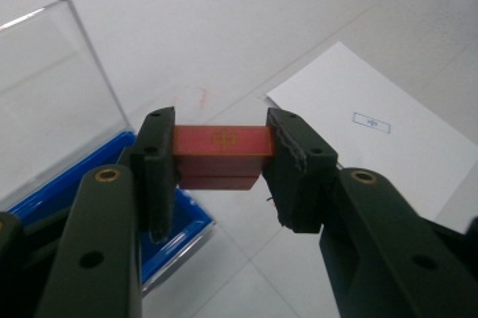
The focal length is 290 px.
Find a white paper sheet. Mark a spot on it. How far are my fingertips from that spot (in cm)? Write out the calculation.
Where the fingertips would meet: at (213, 146), depth ~ 10.8 cm
White paper sheet: at (389, 137), depth ~ 22.9 cm
Ahead = object depth - fingertip depth = 22.9 - 10.8 = 12.1 cm
Right of the fingertips ~ 14.6 cm
Down from the fingertips ~ -1.3 cm
Total distance = sqrt(ahead**2 + right**2 + down**2) = sqrt(12.1**2 + 14.6**2 + (-1.3)**2) = 19.0 cm
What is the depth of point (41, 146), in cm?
20.1
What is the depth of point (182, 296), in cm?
16.8
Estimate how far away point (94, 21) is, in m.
0.255
